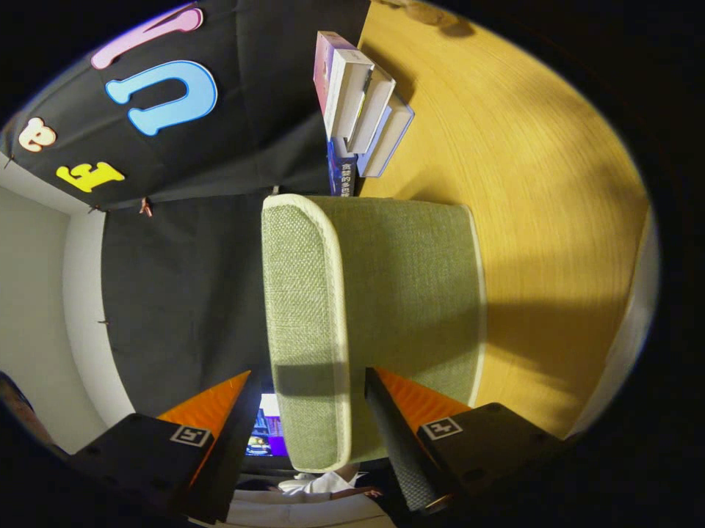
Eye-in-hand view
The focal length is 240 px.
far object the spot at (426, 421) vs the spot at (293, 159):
the spot at (293, 159)
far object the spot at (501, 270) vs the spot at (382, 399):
the spot at (501, 270)
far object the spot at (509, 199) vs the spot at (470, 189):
the spot at (470, 189)
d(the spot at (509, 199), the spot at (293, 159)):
90 cm
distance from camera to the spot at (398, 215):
18 cm
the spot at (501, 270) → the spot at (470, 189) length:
9 cm
